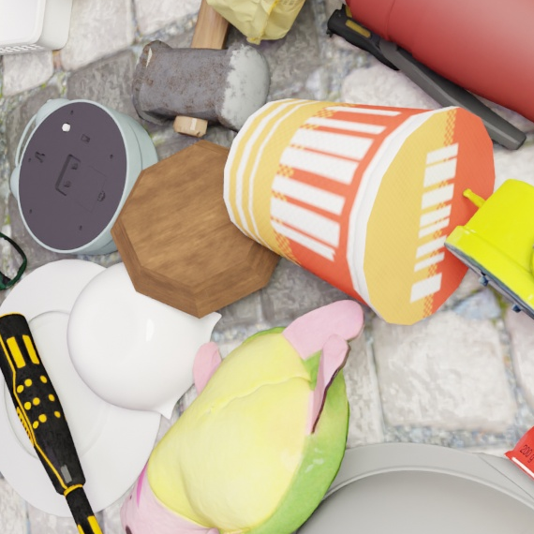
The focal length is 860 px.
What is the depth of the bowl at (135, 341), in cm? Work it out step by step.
Opposite edges: (69, 314), (193, 378)
Actual span ≈ 10.2 cm
Apparent span = √((193 − 69)² + (378 − 314)²) = 140 px
Distance = focal length × actual span / apparent span = 860 × 10.2 / 140 = 62.7 cm
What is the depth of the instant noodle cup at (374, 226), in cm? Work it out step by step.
Opposite edges: (222, 190), (494, 190)
Actual span ≈ 16.4 cm
Apparent span = 494 − 222 = 272 px
Distance = focal length × actual span / apparent span = 860 × 16.4 / 272 = 51.9 cm
